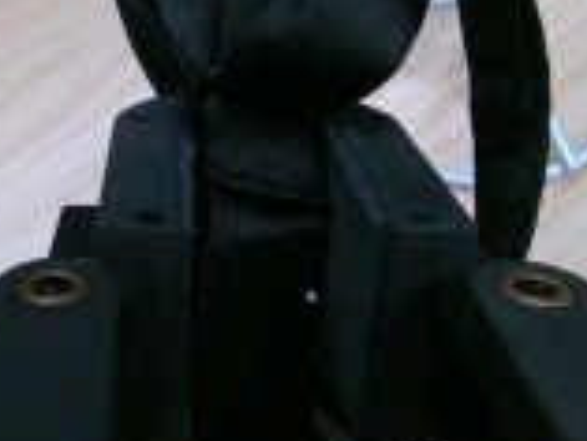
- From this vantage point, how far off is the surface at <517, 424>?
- Roughly 0.068 m.
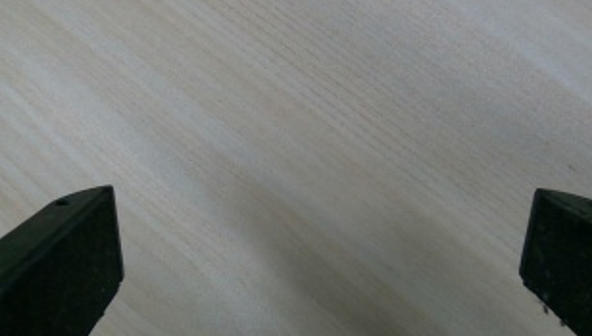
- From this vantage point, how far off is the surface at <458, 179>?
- Roughly 0.128 m.
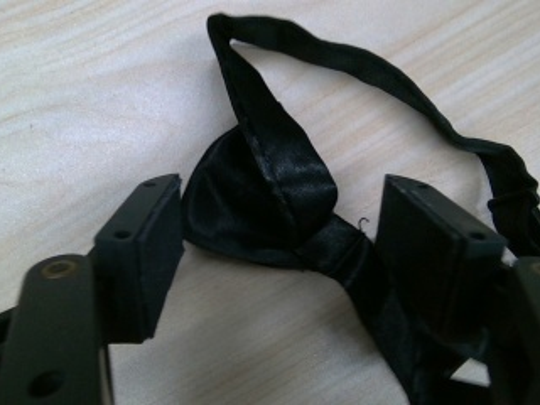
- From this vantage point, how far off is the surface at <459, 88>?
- Roughly 0.130 m.
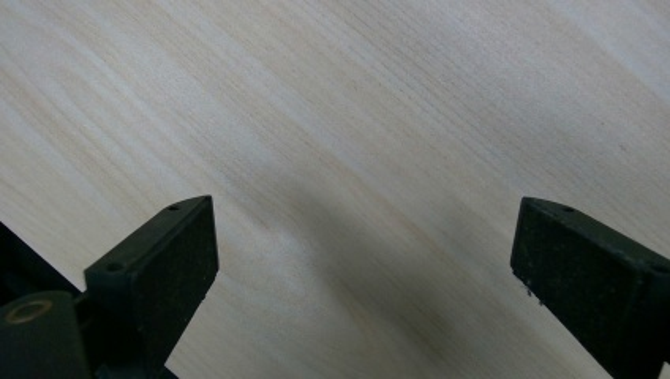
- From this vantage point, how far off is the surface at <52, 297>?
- Roughly 0.056 m.
